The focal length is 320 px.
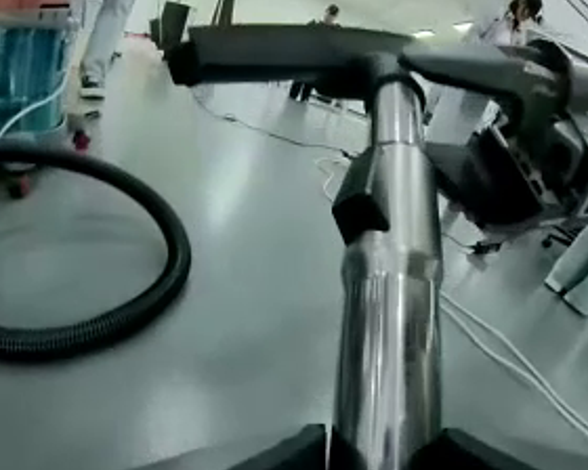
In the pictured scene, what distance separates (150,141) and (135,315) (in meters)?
0.84

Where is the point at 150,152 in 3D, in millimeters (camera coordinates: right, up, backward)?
(-452, 260, -1004)

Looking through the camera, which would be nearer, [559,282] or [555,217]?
[555,217]

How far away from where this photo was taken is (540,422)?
15.83 inches

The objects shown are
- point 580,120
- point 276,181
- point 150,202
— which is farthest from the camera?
point 276,181

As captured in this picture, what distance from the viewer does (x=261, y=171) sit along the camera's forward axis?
1.15 meters

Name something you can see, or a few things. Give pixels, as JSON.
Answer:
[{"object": "wand", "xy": [393, 355]}, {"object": "nozzle", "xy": [320, 53]}]

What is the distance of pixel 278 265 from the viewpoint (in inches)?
25.96

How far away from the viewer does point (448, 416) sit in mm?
400

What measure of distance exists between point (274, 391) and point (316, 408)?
60mm

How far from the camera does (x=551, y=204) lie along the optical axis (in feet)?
0.58

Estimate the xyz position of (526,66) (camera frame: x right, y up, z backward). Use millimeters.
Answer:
(154, 128, -176)

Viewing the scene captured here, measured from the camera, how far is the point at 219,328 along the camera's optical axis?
472 millimetres

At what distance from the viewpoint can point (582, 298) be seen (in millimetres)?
922

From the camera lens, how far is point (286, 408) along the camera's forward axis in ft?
1.24

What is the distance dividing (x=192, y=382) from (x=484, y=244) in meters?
1.15

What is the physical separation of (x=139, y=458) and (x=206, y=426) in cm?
8.1

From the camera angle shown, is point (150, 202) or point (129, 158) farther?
point (129, 158)
